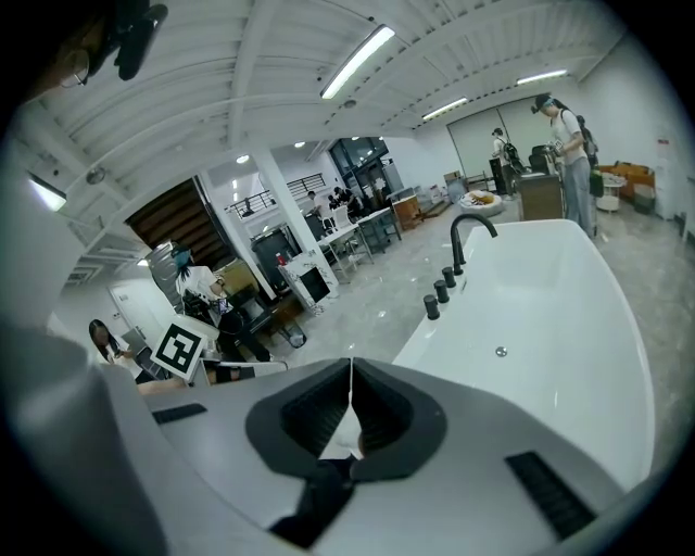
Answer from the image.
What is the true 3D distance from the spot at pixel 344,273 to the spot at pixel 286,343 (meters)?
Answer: about 1.4 meters
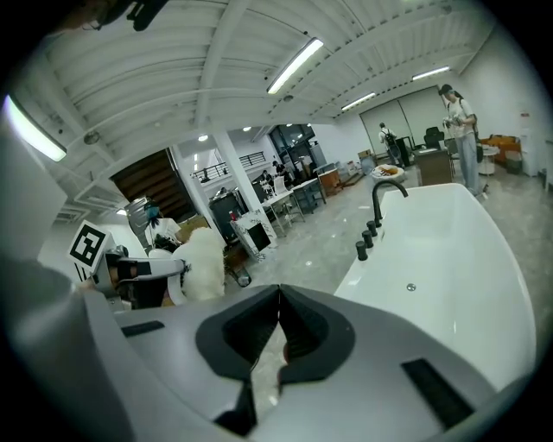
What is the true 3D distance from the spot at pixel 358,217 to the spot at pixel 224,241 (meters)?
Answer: about 2.6 meters
